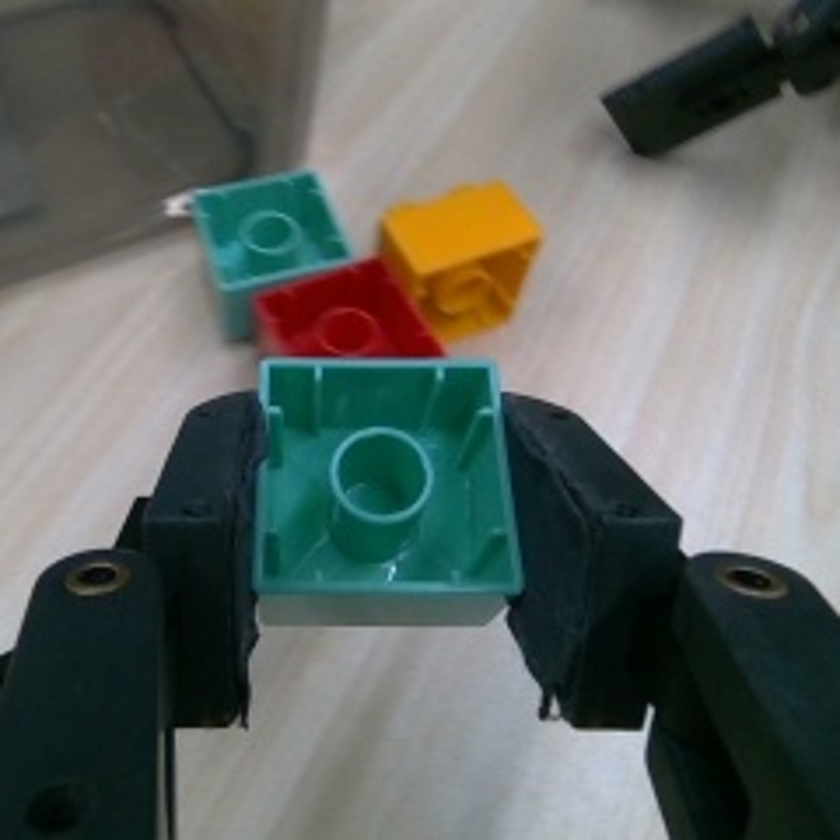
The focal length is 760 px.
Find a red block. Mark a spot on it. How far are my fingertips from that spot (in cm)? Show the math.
Where the fingertips would meet: at (375, 470), depth ≈ 11.4 cm
Red block: at (344, 313), depth ≈ 16.7 cm
Ahead = object depth - fingertip depth = 16.7 - 11.4 = 5.3 cm
Right of the fingertips ≈ -0.2 cm
Down from the fingertips ≈ -3.1 cm
Straight-line distance = sqrt(ahead^2 + right^2 + down^2) = sqrt(5.3^2 + (-0.2)^2 + (-3.1)^2) = 6.1 cm
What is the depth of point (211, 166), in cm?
18.8
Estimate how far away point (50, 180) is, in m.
0.169
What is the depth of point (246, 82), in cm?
17.0
